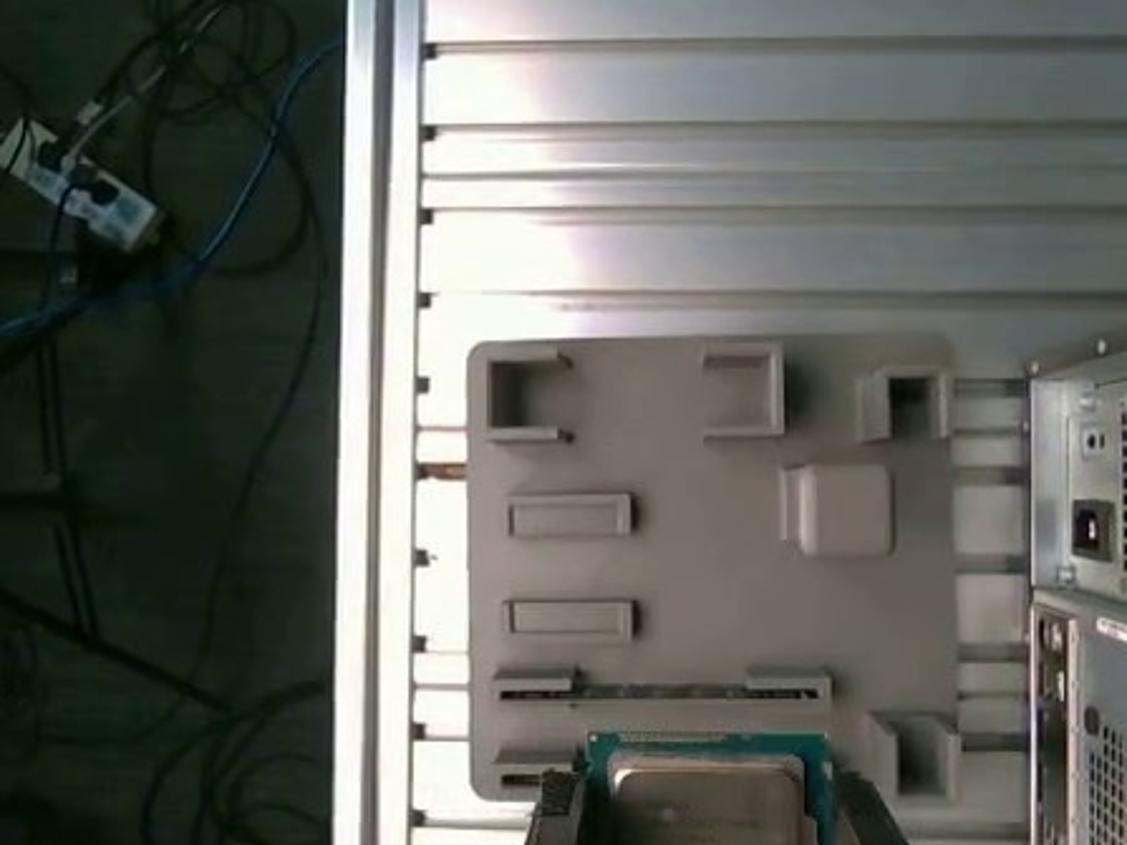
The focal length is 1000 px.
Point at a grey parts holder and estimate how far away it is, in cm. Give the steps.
Pixel: (712, 518)
Edges: (468, 570), (955, 562)
Apparent size = sqrt((955 - 468)^2 + (570 - 562)^2) = 487 px
Physical size: about 21.8 cm
Distance = focal length * physical size / apparent size = 1000 * 21.8 / 487 = 44.8 cm
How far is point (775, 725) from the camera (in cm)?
44.0
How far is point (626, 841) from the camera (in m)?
0.150
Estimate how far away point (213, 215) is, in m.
1.334
